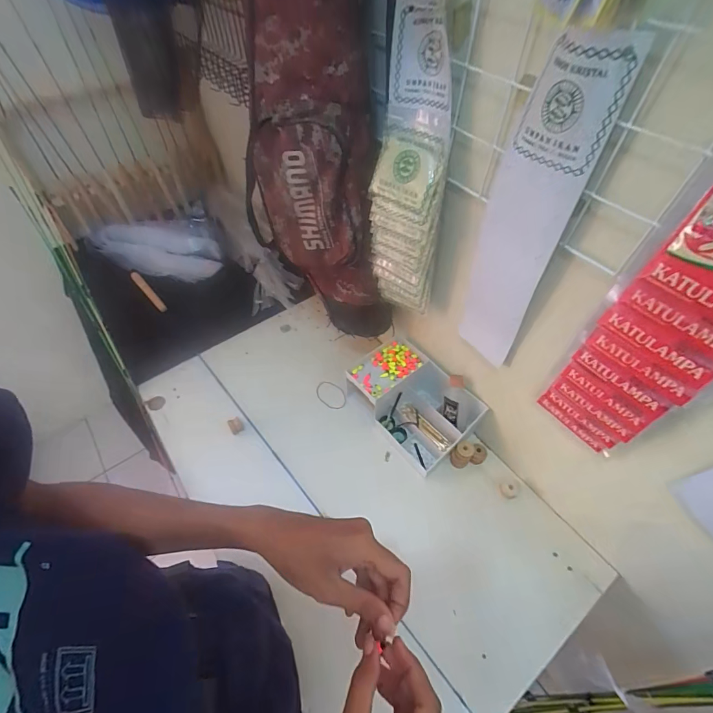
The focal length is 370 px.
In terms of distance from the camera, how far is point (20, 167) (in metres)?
0.913

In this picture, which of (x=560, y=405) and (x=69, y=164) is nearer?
(x=560, y=405)

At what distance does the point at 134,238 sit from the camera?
101.0 cm

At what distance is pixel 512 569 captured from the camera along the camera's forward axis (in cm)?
62.6

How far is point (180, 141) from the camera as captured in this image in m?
1.022

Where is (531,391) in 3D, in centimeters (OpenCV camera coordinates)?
(25.5, 5.1, 54.0)

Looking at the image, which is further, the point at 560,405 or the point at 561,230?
the point at 560,405

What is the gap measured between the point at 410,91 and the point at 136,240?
880mm

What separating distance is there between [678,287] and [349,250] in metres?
0.403

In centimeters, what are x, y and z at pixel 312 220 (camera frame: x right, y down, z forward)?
(-6.7, -20.4, 55.8)

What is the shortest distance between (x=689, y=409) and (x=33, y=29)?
1.282m

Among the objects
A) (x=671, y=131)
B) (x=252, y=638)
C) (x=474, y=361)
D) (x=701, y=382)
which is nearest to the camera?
(x=671, y=131)

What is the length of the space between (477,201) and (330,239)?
224 millimetres

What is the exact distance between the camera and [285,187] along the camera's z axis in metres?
0.531

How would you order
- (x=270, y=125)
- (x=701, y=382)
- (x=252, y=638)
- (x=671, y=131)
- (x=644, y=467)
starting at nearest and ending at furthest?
(x=671, y=131), (x=701, y=382), (x=252, y=638), (x=644, y=467), (x=270, y=125)

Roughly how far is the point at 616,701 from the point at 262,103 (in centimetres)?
94.4

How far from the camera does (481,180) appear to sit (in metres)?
0.440

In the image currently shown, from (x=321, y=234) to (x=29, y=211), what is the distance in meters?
0.929

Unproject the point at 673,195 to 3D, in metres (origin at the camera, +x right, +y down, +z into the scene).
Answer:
(0.251, -0.127, 0.292)

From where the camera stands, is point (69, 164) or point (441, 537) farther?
point (69, 164)

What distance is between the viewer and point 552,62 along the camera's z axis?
31.1cm

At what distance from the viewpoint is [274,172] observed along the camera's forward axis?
1.739 feet

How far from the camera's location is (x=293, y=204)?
54.3 centimetres
